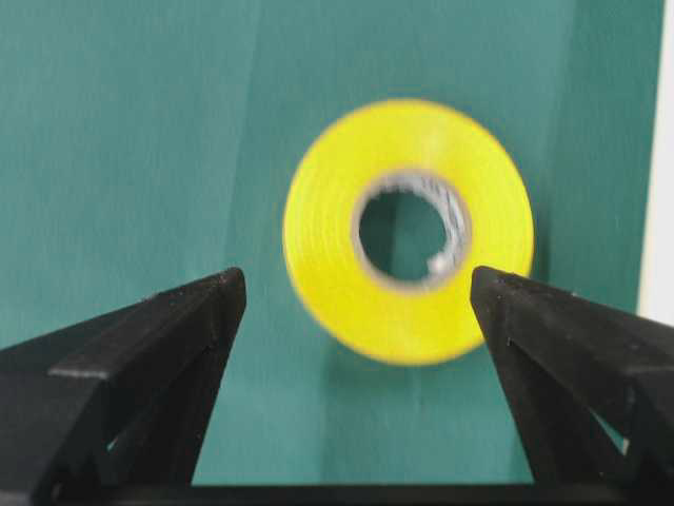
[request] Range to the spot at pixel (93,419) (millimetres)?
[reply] 85 mm
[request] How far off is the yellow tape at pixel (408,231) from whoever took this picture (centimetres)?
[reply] 22.3 cm
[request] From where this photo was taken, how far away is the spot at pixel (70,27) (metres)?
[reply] 0.214 m
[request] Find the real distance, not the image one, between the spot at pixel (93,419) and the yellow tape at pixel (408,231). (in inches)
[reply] 6.0 in
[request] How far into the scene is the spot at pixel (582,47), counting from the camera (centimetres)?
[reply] 23.5 cm
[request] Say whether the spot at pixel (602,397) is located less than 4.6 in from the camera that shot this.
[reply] Yes
